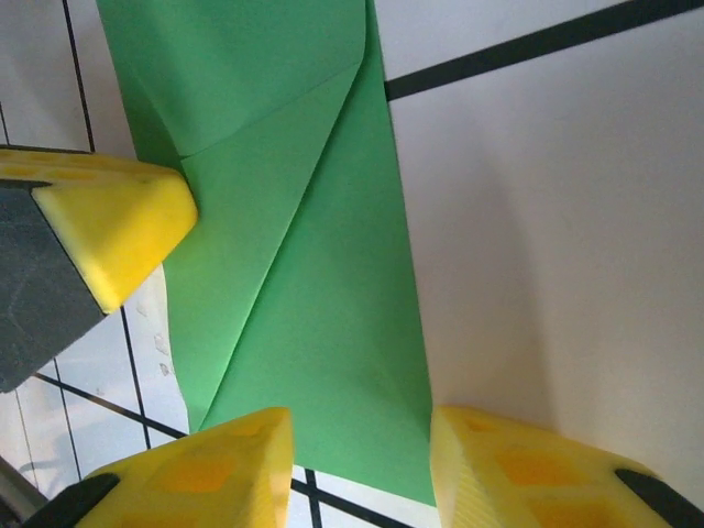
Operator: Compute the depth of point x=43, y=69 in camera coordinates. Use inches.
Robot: Around 7.3 in
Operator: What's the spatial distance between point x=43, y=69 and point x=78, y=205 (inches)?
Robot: Around 5.1 in
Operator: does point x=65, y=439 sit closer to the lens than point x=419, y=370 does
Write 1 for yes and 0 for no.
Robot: 0
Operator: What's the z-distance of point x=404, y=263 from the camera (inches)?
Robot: Around 3.6 in
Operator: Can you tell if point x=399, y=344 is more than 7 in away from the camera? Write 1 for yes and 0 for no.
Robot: 0
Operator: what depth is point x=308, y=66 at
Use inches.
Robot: Around 3.8 in
